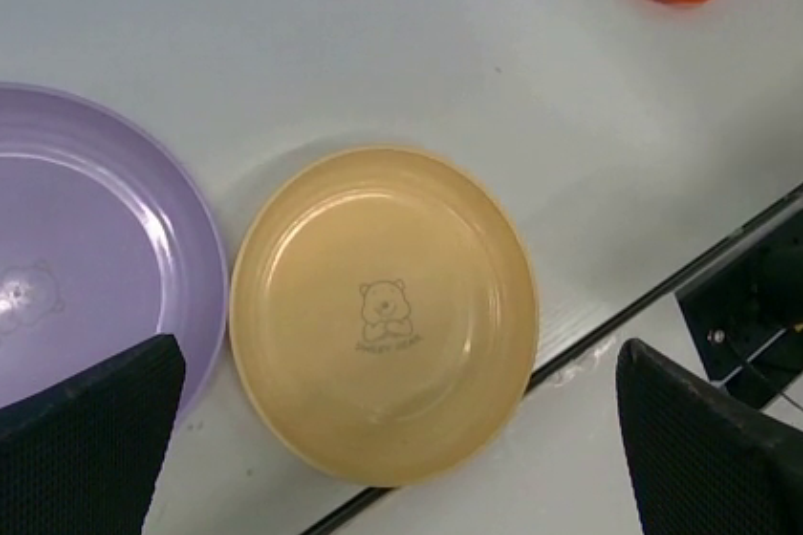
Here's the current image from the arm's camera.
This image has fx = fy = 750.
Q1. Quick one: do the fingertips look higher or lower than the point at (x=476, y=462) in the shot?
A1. In the shot, the fingertips appear higher than the point at (x=476, y=462).

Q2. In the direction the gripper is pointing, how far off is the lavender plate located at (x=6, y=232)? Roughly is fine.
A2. Roughly 162 millimetres.

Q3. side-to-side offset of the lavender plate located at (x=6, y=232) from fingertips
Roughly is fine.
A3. Maybe 202 millimetres to the left.

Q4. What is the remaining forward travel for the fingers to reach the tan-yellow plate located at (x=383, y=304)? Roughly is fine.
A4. Approximately 189 millimetres.

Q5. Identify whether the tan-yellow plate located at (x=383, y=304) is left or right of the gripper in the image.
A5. Left.

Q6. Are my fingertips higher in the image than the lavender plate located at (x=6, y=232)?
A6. No.

